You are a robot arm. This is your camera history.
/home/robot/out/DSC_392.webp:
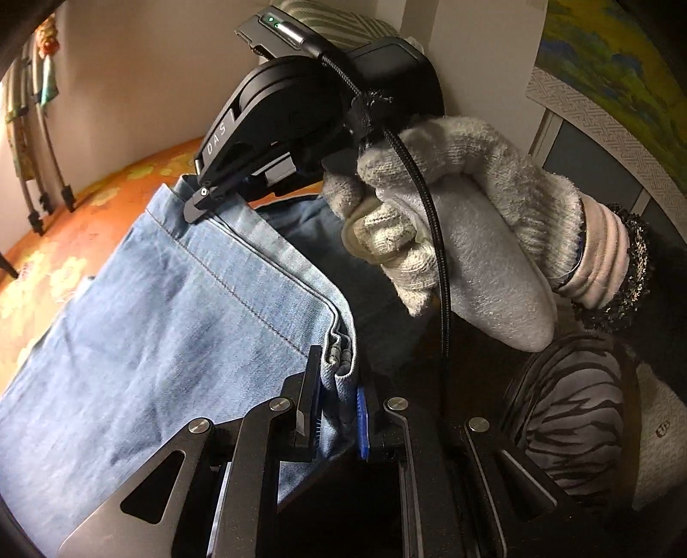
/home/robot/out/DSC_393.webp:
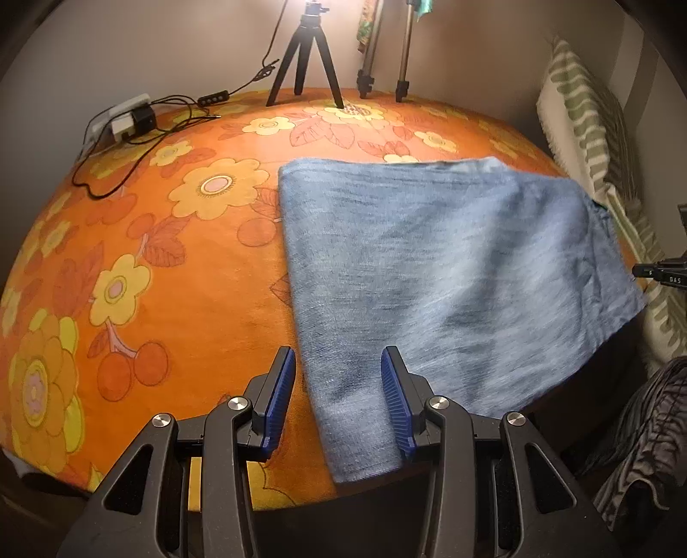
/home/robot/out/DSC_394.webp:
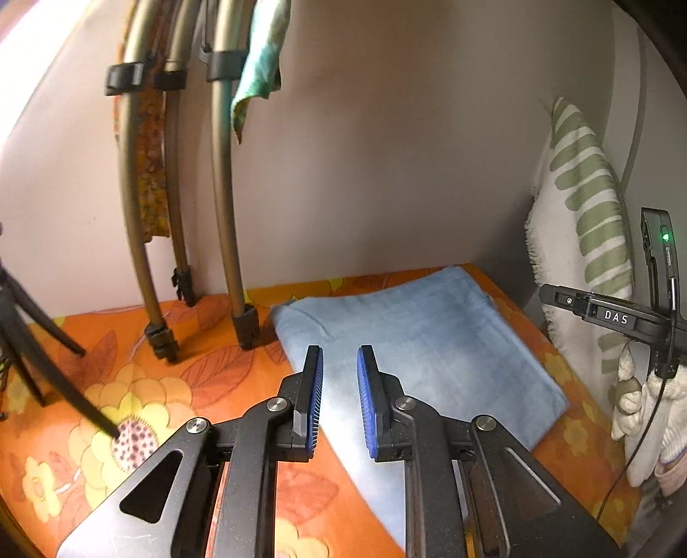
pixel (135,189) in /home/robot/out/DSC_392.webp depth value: 33.3 centimetres
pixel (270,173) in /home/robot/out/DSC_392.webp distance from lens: 15.6 centimetres
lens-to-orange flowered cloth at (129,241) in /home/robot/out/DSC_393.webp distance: 17.6 centimetres
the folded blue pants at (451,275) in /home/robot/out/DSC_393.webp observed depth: 16.4 centimetres
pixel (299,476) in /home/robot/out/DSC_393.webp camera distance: 10.3 centimetres
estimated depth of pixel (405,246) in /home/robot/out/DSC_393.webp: 17.8 centimetres
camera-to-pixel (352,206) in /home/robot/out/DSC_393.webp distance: 19.1 centimetres
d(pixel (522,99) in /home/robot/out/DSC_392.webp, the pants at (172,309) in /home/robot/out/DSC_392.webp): 147.0 centimetres
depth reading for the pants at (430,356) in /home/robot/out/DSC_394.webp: 23.9 centimetres
